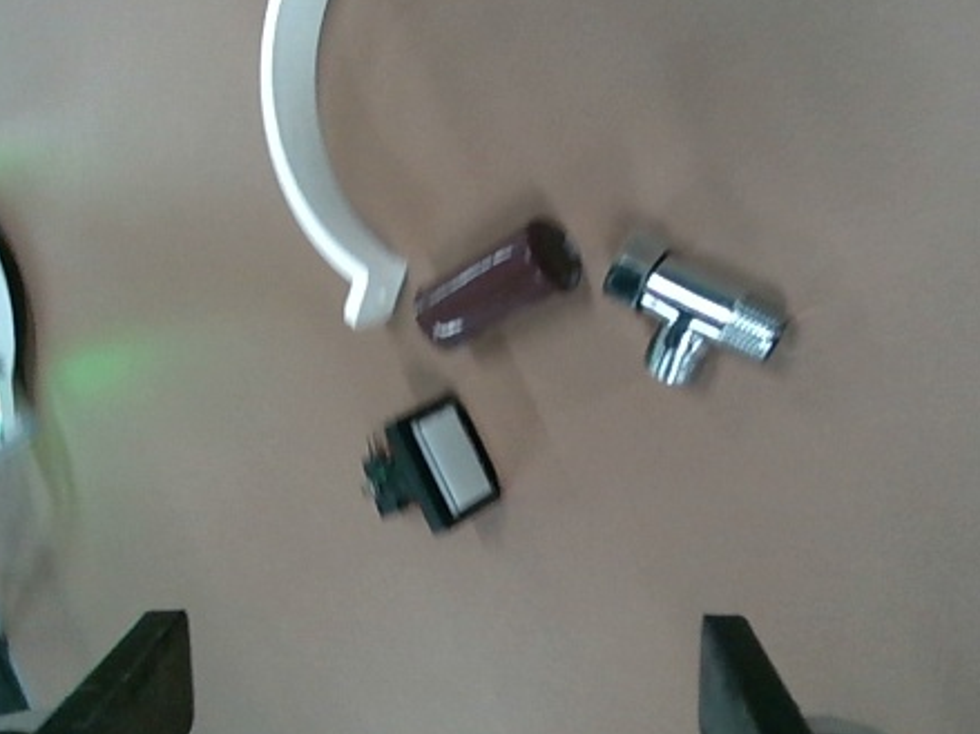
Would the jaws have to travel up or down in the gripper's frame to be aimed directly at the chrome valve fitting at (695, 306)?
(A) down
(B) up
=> B
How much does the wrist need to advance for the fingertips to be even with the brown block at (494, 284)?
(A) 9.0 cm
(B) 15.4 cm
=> B
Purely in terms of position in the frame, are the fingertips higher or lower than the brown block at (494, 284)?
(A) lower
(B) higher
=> A
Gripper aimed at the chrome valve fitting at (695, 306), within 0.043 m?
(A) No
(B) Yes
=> A
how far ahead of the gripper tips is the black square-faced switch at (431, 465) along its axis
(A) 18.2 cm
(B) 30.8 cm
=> A
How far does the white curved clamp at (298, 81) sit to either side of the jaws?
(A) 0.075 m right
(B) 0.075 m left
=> B
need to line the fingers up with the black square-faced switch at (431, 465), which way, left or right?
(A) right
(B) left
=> B
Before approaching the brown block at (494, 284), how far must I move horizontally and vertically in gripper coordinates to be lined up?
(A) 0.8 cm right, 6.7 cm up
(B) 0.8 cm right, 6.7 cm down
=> A
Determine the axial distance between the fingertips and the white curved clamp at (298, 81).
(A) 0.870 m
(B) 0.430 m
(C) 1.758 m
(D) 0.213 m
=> D
